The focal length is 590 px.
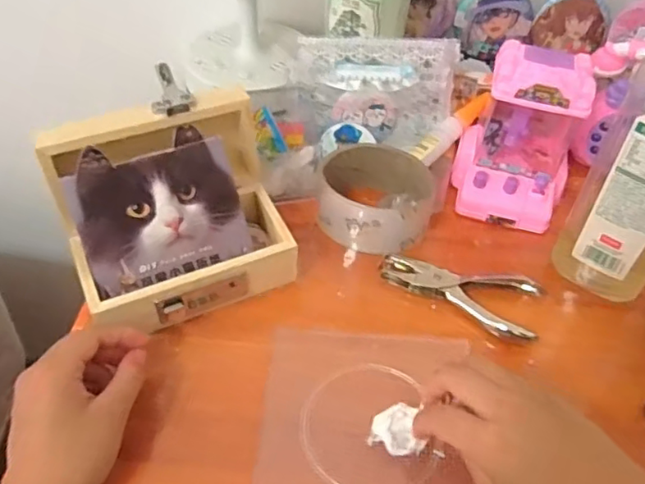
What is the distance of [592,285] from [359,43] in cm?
29.0

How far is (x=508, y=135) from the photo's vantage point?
0.491 metres

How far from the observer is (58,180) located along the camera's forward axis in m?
0.385

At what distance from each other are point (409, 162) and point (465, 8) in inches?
6.91

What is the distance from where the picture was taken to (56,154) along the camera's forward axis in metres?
0.379

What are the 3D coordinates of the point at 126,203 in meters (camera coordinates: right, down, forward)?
(-0.130, -0.025, 0.393)

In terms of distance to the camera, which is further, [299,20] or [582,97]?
[299,20]

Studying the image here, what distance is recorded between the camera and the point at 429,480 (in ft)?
1.185

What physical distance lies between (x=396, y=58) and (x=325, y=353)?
26.1 cm

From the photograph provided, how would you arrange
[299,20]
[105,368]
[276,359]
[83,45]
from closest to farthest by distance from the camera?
[105,368] < [276,359] < [299,20] < [83,45]

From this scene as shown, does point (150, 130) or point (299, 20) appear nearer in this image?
point (150, 130)

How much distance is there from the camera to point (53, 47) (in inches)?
35.01

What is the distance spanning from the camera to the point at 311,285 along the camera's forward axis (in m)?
0.450

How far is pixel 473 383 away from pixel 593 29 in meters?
0.399

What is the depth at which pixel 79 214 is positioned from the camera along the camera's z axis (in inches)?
15.24

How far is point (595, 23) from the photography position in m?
0.551

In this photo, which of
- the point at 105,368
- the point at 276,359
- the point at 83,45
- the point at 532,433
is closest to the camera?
the point at 532,433

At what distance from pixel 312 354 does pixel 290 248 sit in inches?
3.03

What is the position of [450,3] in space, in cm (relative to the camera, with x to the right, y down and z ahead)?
(12.2, -22.7, 55.5)

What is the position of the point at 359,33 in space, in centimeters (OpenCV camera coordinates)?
(3.1, -17.6, 49.4)

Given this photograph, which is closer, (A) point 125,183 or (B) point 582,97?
(A) point 125,183

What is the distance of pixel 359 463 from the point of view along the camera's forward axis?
0.371 meters

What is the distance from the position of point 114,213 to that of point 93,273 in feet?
0.137
